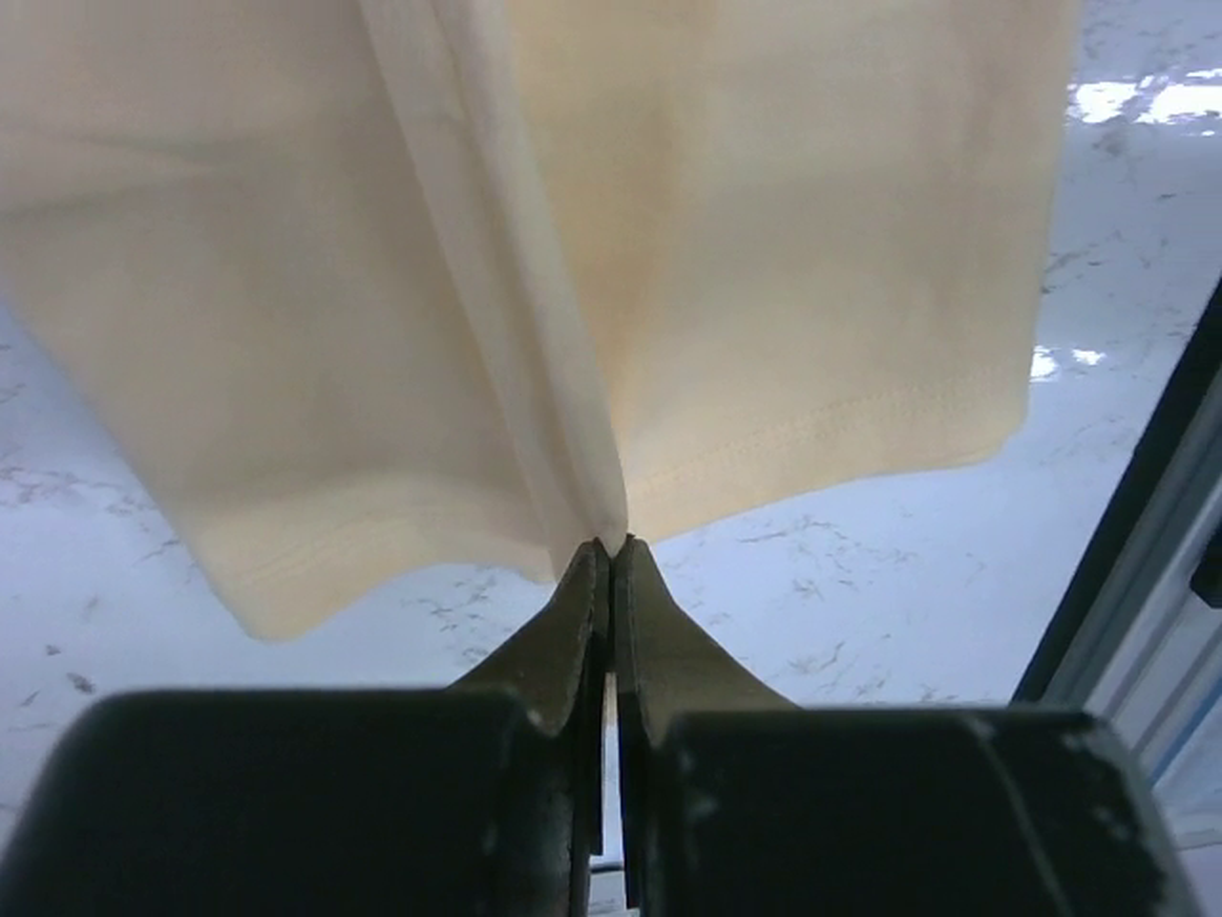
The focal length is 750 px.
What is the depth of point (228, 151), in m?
0.146
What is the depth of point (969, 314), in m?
0.187
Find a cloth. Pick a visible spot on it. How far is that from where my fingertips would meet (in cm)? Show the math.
Where the fingertips would meet: pixel (613, 556), depth: about 14.9 cm
Cloth: pixel (409, 281), depth: about 16.5 cm
Ahead = object depth - fingertip depth = 16.5 - 14.9 = 1.6 cm
Right of the fingertips: about -4.5 cm
Down from the fingertips: about -5.8 cm
Distance = sqrt(ahead^2 + right^2 + down^2) = sqrt(1.6^2 + (-4.5)^2 + (-5.8)^2) = 7.5 cm
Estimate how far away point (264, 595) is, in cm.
19.7
